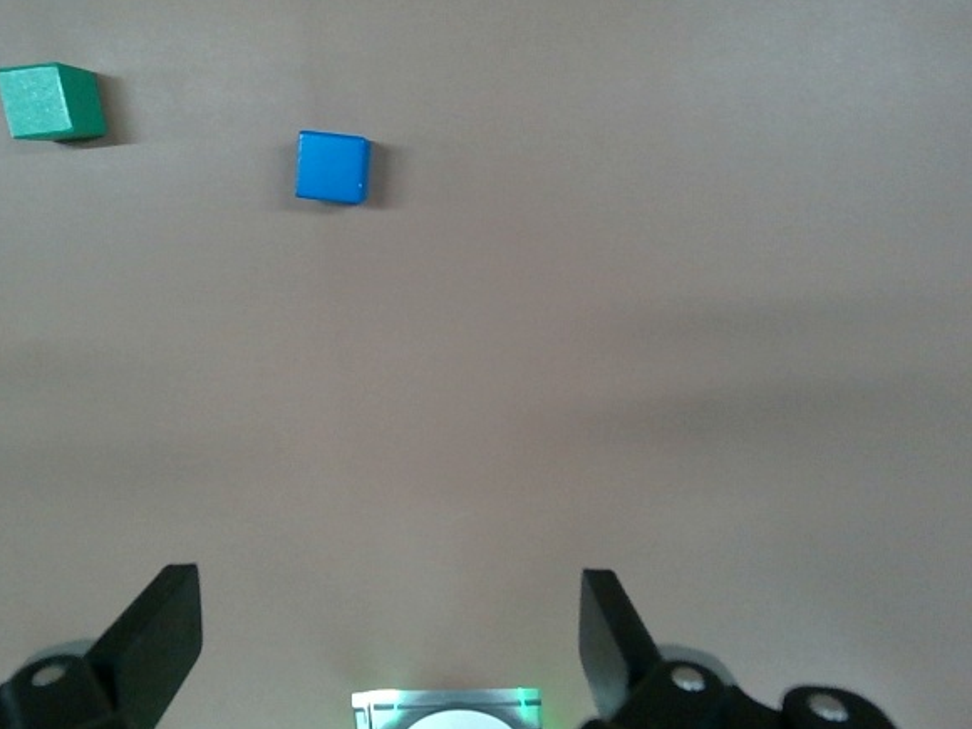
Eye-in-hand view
By how much, and which way, is the blue block at (332, 161) off to the side of the gripper in inches? Just about 2.6in left.
What's the camera's distance to the blue block at (332, 161) in inches? About 19.1in from the camera.
